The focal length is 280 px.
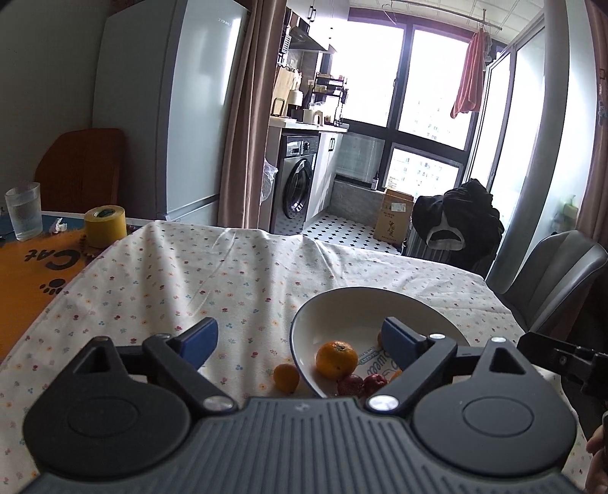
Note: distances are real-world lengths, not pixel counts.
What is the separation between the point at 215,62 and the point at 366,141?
2.138m

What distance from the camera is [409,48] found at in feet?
6.868

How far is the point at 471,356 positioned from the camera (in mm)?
82

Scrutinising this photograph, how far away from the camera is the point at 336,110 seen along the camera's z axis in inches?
98.79

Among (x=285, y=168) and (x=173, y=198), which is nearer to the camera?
(x=173, y=198)

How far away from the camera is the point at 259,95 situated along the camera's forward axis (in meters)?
1.107

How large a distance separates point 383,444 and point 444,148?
9.617 feet

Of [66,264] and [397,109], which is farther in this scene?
[397,109]

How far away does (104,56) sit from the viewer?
2.469 feet

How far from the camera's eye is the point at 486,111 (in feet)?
6.184

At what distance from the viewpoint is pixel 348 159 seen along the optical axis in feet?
9.375

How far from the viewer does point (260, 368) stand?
261 mm

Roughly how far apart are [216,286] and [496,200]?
6.146ft

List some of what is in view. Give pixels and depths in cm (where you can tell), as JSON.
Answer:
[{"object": "yellow tape roll", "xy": [105, 226], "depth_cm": 38.9}, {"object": "water glass", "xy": [24, 215]}, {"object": "grey chair", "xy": [547, 273]}, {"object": "white bowl", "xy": [344, 300], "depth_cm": 33.9}, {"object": "small orange", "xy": [286, 377], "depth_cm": 24.1}]

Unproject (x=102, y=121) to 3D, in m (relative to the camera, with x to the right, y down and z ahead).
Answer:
(-0.835, -0.556, 0.875)

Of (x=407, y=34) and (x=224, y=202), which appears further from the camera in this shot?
(x=407, y=34)

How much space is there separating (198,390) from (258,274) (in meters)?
0.348

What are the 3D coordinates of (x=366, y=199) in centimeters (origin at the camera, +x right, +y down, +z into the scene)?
(67.1, -54.8, 277.2)
